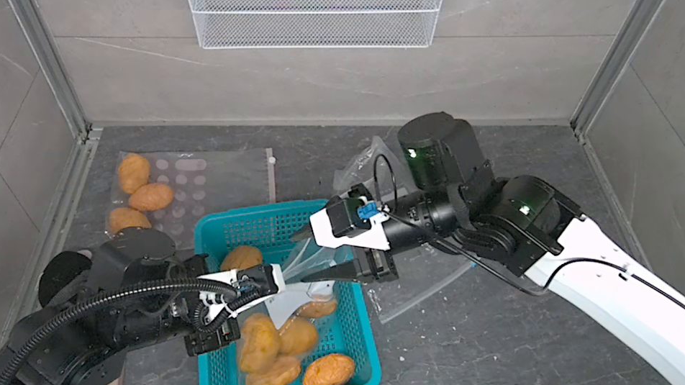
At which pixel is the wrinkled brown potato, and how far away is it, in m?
(134, 168), 1.085 m
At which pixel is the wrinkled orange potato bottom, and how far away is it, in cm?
(329, 373), 80.9 cm
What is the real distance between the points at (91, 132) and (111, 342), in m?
0.900
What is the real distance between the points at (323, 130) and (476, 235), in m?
0.777
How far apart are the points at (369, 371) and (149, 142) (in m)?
0.723
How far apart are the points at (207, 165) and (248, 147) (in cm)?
10.5
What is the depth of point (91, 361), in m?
0.433
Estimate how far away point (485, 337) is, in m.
0.915
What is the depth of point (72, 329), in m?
0.452
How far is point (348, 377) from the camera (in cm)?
82.8
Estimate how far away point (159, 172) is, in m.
1.124
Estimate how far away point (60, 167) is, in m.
1.220
